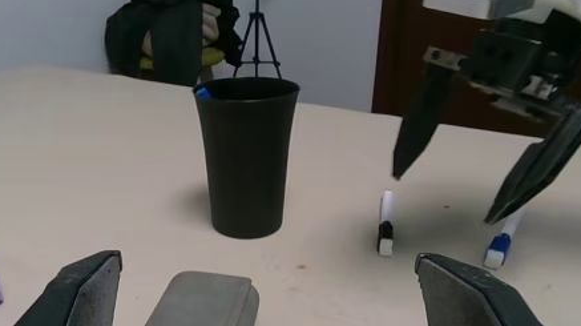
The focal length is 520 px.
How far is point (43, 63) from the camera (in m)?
1.661
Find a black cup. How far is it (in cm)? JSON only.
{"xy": [246, 115], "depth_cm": 36.6}
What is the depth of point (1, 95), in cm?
91.8
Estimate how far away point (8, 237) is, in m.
0.436
